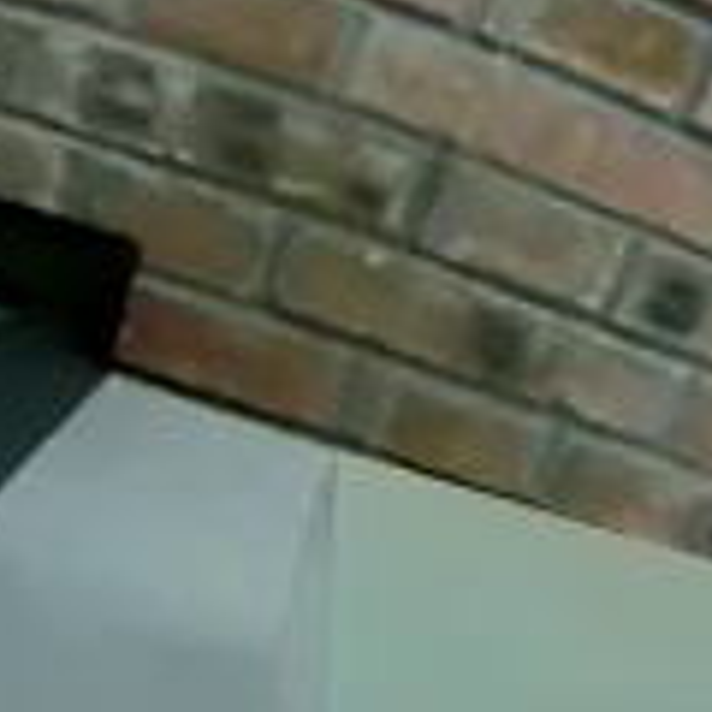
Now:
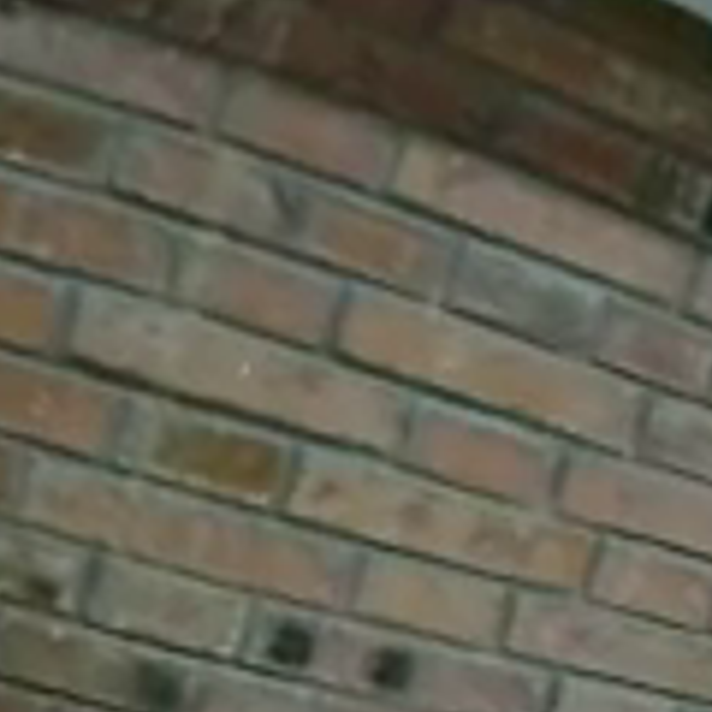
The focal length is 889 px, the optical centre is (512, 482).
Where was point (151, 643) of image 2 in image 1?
[495, 283]
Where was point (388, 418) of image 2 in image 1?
out of view
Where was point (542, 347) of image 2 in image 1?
out of view
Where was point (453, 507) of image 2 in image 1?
out of view
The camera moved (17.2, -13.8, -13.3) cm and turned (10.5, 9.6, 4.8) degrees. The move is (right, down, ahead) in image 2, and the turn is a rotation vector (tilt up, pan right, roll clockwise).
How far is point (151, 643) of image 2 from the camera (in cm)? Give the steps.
In image 1: (495, 283)
Lens distortion: too large to triangulate
Estimated depth ≈ 63.7 cm
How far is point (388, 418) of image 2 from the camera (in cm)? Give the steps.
In image 1: out of view, so can't triangulate
Estimated depth ≈ 65.2 cm
